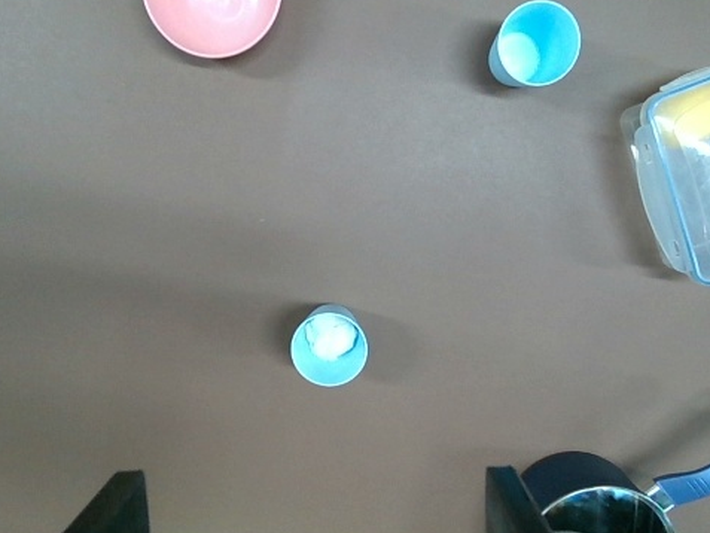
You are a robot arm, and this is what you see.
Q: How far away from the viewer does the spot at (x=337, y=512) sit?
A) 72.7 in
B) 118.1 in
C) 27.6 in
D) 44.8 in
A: C
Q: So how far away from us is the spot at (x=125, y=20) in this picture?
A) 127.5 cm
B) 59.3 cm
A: B
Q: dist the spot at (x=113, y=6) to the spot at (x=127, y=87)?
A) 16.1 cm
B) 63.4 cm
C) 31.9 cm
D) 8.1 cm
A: D
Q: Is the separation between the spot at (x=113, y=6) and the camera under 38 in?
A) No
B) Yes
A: B
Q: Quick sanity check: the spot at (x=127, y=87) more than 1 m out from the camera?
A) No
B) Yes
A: A
